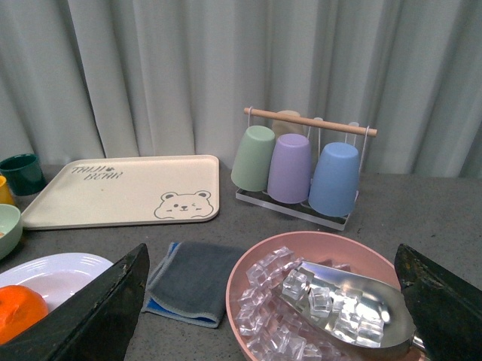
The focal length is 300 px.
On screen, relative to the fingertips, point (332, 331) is lower.
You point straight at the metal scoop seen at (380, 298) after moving 5 in right and 7 in down.
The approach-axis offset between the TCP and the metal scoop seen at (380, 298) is 5 in.
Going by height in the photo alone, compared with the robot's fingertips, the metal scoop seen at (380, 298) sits lower.
